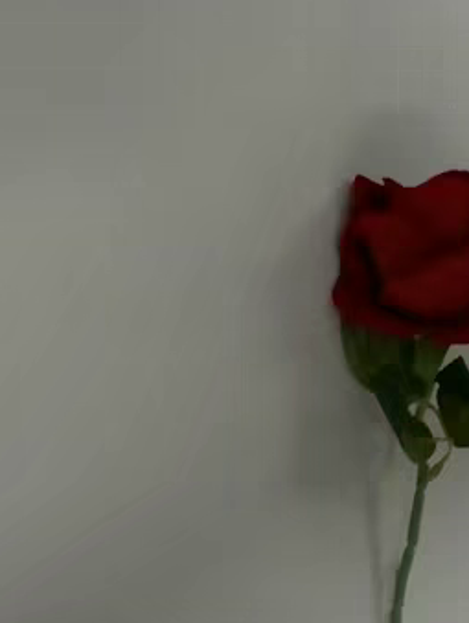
Question: How much distance separates the camera from pixel (56,37) (cm)? Format: JSON
Answer: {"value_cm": 26.6}

Question: Does pixel (311,276) lie beyond 20 centimeters of the camera? Format: JSON
Answer: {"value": true}

Question: Pixel (91,318) is it farther from camera than pixel (444,482)? Format: JSON
Answer: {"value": false}

